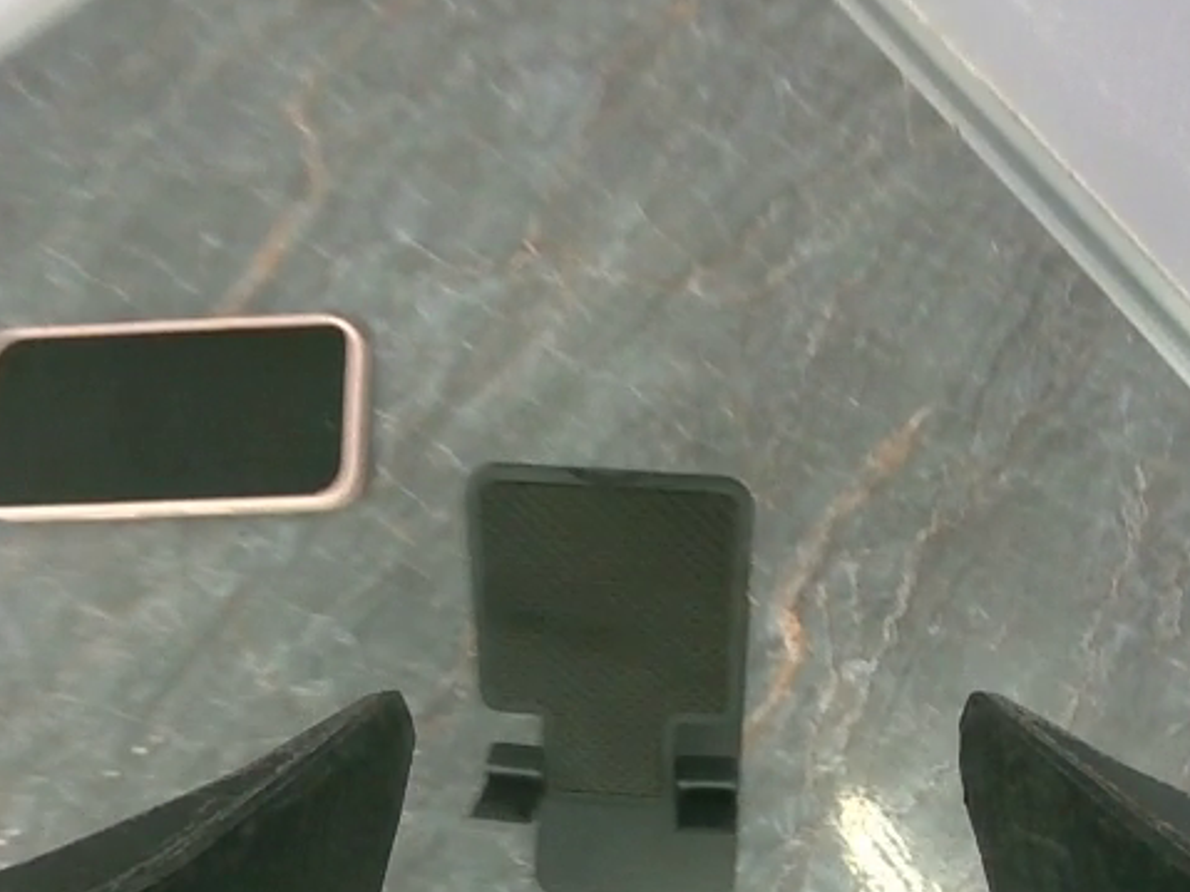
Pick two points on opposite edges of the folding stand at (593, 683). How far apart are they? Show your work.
Physical size ≈ 6.7 cm
Edge pixels: (480, 679), (743, 690)
Size in pixels = √((743 - 480)² + (690 - 679)²) = 263 px
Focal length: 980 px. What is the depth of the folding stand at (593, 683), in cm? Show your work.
Depth = focal length · physical size / size in pixels = 980 · 6.7 / 263 = 25.0 cm
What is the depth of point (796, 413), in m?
0.37
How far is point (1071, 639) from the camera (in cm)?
35.0
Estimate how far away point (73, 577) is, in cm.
37.0
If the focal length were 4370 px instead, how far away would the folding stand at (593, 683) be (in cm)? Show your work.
Depth = focal length · physical size / size in pixels = 4370 · 6.7 / 263 = 111.3 cm
